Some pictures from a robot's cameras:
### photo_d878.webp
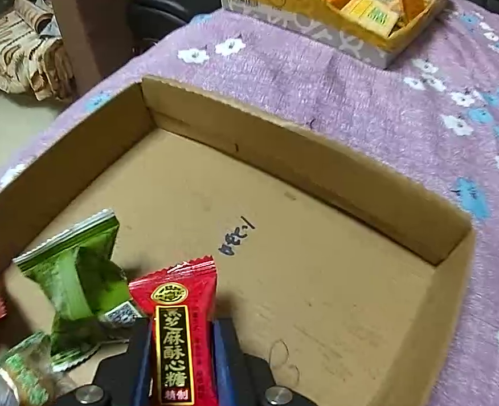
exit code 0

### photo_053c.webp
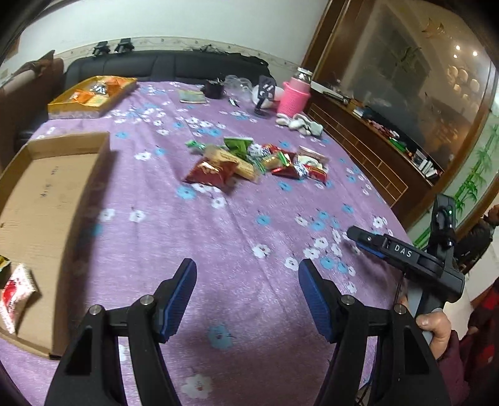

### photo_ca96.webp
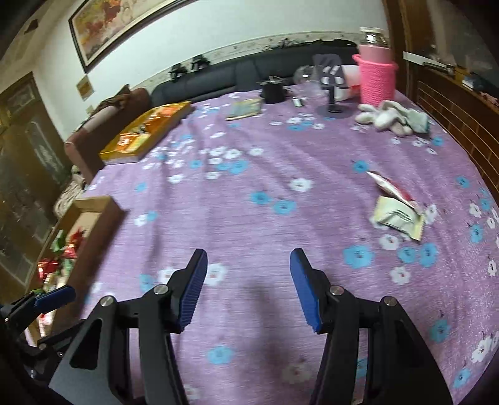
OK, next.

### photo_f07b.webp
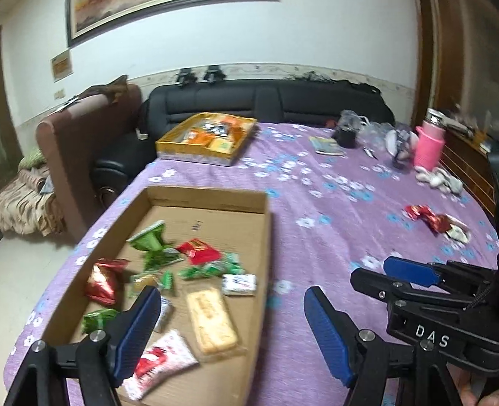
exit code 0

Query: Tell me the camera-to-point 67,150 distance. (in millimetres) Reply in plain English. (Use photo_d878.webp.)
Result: 177 mm or so.
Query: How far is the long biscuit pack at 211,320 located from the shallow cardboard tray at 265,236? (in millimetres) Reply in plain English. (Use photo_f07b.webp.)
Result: Approximately 120 mm.
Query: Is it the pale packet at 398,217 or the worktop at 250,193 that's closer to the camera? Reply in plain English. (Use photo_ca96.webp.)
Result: The pale packet is closer to the camera.
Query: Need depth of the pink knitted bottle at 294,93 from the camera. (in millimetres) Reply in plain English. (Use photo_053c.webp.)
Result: The pink knitted bottle at 294,93 sits about 493 mm away.
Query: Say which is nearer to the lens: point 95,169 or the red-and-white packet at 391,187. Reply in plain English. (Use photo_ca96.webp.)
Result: The red-and-white packet at 391,187 is closer.
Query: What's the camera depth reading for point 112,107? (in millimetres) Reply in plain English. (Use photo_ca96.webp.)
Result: Approximately 1094 mm.
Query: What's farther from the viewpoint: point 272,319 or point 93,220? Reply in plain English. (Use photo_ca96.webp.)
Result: Point 93,220 is the farther one.
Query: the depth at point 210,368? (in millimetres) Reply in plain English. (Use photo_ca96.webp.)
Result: 105 mm or so.
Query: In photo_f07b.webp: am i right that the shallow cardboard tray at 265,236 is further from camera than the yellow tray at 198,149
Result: no
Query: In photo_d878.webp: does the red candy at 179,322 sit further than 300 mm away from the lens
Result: no
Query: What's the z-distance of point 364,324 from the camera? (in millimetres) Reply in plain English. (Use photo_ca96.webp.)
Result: The camera is 60 mm from point 364,324.
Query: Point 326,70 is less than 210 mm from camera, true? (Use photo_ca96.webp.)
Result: no
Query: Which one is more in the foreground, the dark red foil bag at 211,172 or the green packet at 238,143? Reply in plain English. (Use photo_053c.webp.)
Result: I'd say the dark red foil bag.
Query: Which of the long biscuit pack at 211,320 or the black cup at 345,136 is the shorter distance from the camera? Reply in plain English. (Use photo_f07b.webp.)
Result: The long biscuit pack is closer.
